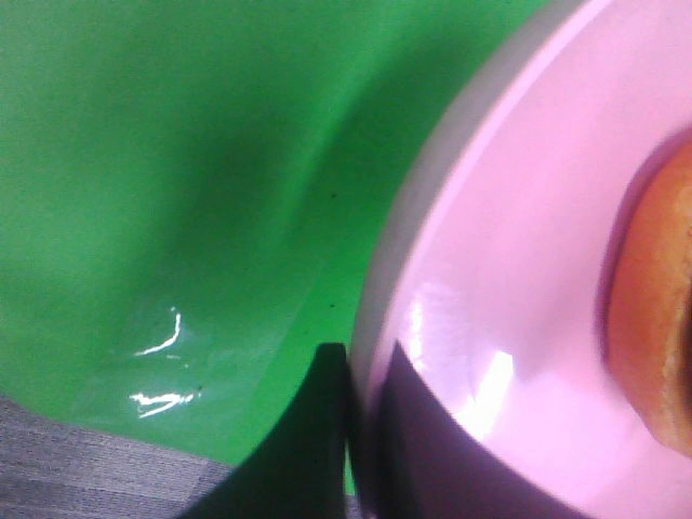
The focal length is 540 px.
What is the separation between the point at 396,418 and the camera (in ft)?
0.279

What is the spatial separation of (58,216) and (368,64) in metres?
0.115

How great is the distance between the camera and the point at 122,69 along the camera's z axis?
6.39 inches

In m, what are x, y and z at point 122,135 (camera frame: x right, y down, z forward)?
(-0.069, -0.032, 0.167)

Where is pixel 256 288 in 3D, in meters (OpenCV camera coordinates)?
(-0.033, 0.018, 0.201)

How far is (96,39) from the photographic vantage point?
0.518 feet

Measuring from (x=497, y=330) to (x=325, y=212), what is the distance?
0.315 ft

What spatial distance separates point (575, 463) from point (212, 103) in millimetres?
149

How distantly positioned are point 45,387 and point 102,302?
3.3 cm

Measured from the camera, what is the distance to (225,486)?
0.068 metres

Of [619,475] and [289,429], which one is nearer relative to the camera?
[289,429]

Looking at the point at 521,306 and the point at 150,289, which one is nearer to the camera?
the point at 521,306

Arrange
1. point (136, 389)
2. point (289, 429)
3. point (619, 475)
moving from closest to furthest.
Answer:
1. point (289, 429)
2. point (619, 475)
3. point (136, 389)

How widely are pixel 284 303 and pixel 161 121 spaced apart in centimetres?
7.9

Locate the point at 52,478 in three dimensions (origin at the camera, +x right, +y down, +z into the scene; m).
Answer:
(-0.101, 0.082, 0.187)

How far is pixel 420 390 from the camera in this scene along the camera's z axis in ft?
0.307

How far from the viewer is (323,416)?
0.086 metres

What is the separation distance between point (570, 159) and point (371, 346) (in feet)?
0.205

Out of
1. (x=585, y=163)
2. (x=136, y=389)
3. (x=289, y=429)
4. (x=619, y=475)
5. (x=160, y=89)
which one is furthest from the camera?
(x=136, y=389)

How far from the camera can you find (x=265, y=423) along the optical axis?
0.217 metres

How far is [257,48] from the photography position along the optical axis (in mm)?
178

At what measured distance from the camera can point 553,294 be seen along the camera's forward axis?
0.131 m

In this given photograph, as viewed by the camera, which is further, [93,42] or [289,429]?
[93,42]
